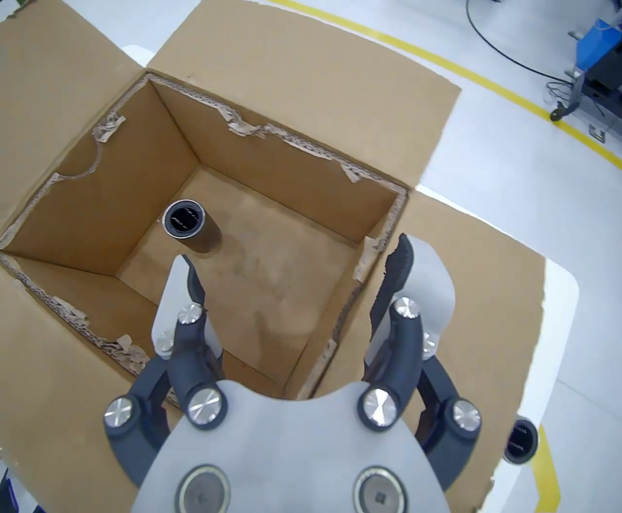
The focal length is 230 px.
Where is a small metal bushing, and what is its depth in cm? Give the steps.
Position in the image: (186, 221)
Opposite edges: (171, 204), (210, 250)
Size in the image = sqrt((210 - 171)^2 + (250 - 204)^2) = 60 px
True size: about 7.7 cm
Distance = focal length * true size / size in the image = 230 * 7.7 / 60 = 29.5 cm
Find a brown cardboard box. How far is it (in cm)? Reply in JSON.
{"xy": [303, 132], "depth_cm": 20.4}
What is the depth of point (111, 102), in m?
0.220
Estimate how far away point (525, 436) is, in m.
0.220
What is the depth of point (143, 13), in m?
1.412
